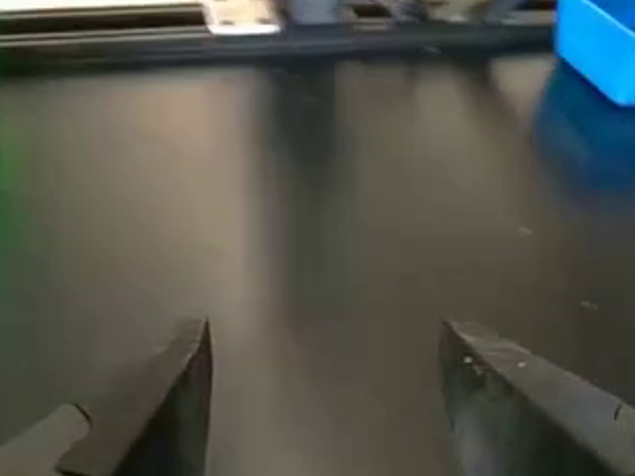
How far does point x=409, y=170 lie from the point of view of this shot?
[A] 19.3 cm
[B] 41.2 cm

B

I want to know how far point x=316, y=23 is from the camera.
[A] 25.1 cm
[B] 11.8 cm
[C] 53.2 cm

C

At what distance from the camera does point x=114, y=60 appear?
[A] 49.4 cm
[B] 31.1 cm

A

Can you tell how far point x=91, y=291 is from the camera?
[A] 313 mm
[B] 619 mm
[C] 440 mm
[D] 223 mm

A

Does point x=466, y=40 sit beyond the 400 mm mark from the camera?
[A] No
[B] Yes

B

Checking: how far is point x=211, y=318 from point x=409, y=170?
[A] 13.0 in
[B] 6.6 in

B

